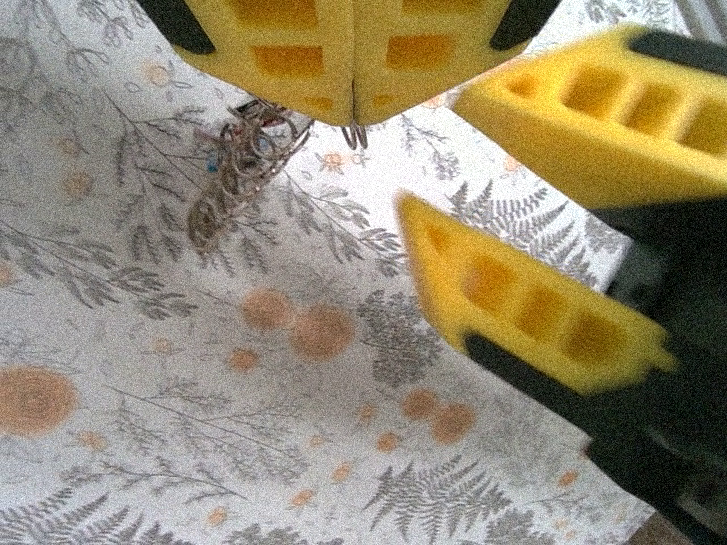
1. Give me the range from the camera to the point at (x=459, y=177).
about 28.2 cm
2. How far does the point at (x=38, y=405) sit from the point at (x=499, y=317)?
about 27.6 cm
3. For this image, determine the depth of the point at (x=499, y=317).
about 9.5 cm
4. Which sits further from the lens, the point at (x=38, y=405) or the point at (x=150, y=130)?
the point at (x=38, y=405)
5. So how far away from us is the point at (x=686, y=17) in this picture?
about 28.9 cm
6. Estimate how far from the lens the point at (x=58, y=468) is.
about 27.2 cm
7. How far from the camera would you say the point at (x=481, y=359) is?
about 9.5 cm
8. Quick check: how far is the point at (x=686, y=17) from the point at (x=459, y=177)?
about 18.6 cm
